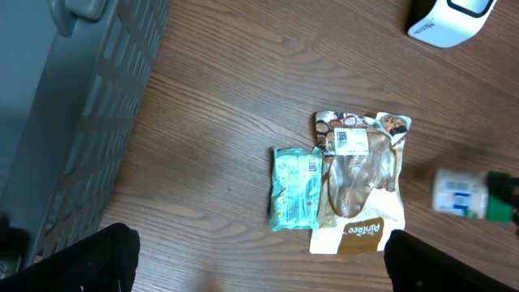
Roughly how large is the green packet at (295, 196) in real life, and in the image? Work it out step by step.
True size ≈ 11.5 cm
Edge pixels: (294, 229), (297, 148)
Size in the image = √((297 - 294)² + (229 - 148)²) = 81 px
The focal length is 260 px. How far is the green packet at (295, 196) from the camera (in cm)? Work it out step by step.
Depth = focal length × true size / size in the image = 260 × 11.5 / 81 = 36.9 cm
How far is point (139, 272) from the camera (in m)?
0.371
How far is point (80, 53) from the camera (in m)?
0.132
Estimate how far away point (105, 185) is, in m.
0.284
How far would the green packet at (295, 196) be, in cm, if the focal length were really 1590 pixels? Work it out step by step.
Depth = focal length × true size / size in the image = 1590 × 11.5 / 81 = 225.7 cm
